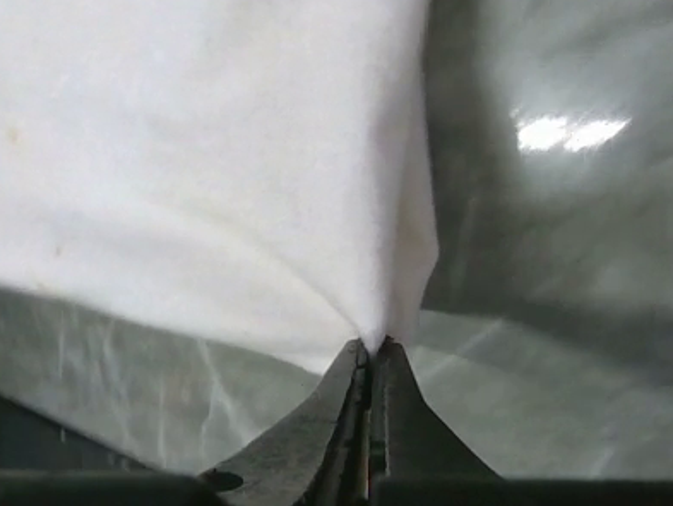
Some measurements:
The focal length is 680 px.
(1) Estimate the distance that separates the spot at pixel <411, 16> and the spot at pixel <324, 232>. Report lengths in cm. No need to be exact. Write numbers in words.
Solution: Five centimetres
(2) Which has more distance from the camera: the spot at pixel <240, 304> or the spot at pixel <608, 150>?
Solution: The spot at pixel <240, 304>
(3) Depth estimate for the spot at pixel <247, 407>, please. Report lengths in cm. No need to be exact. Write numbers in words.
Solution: Twenty-four centimetres
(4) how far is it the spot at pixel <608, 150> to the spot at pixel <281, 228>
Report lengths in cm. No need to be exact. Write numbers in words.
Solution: Seven centimetres
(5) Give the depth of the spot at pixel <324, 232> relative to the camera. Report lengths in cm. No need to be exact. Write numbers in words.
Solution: Fifteen centimetres
